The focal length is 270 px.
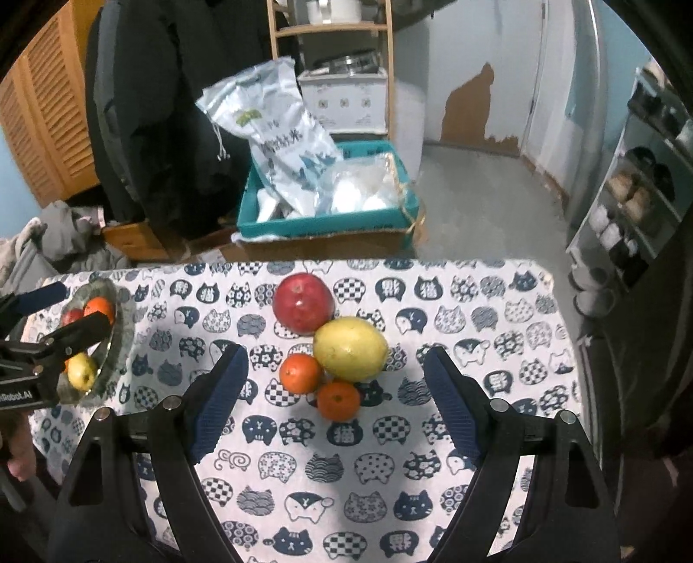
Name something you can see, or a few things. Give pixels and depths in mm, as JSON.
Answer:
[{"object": "red apple", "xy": [303, 306], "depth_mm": 286}, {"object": "large yellow fruit", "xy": [351, 349], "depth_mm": 257}, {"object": "cat-print tablecloth", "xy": [389, 467], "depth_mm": 227}]

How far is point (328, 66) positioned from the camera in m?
0.583

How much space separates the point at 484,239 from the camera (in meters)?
0.913

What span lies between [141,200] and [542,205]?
164.1cm

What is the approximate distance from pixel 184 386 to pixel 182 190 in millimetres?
514

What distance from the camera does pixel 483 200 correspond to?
1.062 metres

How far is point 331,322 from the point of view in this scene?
283 mm

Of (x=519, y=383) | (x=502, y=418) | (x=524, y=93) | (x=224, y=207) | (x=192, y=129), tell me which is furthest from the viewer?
(x=524, y=93)

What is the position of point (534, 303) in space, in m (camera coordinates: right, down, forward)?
(0.275, 0.032, 0.293)

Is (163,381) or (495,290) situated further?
(495,290)

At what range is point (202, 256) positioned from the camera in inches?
28.46

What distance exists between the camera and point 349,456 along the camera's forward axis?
24.0cm

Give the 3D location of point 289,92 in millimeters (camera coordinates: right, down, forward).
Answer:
(-98, -411, 474)

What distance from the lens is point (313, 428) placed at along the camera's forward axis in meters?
0.263

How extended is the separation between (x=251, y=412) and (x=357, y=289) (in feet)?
0.672

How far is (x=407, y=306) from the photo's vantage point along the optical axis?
1.088 feet

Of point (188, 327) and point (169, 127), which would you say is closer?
point (188, 327)

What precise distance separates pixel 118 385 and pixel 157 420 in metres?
0.360
